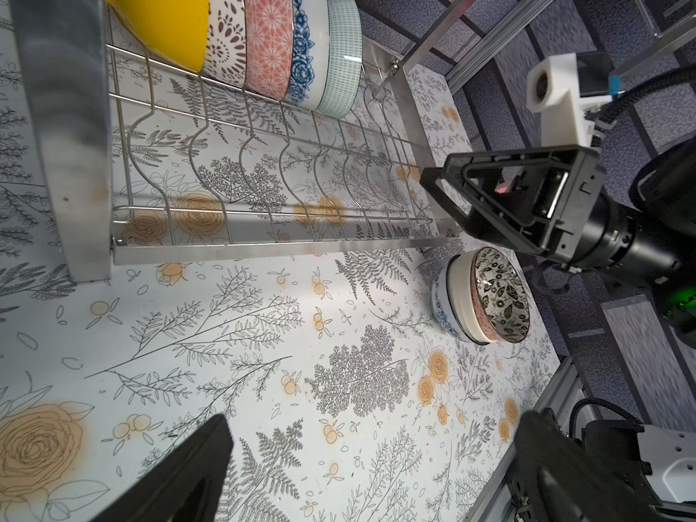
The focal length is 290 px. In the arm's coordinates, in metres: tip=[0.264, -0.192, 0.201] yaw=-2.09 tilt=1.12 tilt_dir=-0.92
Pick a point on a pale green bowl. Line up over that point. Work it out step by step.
Pale green bowl: at (342, 57)
Spot straight below the gripper: (218, 430)
Offset right in the image ≈ 0.009 m
Offset up in the image ≈ 0.290 m
Image right, in the arm's axes = (cos(yaw), sin(yaw)) = (cos(-2.09), sin(-2.09)) = (-0.496, -0.868)
Image up, in the arm's axes = (-sin(yaw), cos(yaw)) = (0.868, -0.496)
Move = offset right · image right + offset up · image up = 0.009 · (-0.496, -0.868) + 0.290 · (0.868, -0.496) = (0.247, -0.152) m
Goal = tip + move = (0.264, -0.192) + (0.247, -0.152) = (0.511, -0.344) m
Distance to move = √(0.247² + (-0.152)²) = 0.290 m
Lined up already (within 0.02 m)? 0.290 ≥ 0.02, so no
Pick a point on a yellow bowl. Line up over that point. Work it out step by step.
Yellow bowl: at (170, 25)
Spot straight below the gripper: (218, 430)
Offset right in the image ≈ -0.112 m
Offset up in the image ≈ 0.232 m
Image right, in the arm's axes = (cos(yaw), sin(yaw)) = (cos(-2.09), sin(-2.09)) = (-0.496, -0.868)
Image up, in the arm's axes = (-sin(yaw), cos(yaw)) = (0.868, -0.496)
Move = offset right · image right + offset up · image up = -0.112 · (-0.496, -0.868) + 0.232 · (0.868, -0.496) = (0.257, -0.018) m
Goal = tip + move = (0.264, -0.192) + (0.257, -0.018) = (0.521, -0.210) m
Distance to move = √(0.257² + (-0.018)²) = 0.258 m
Lined up already (within 0.02 m)? 0.258 ≥ 0.02, so no
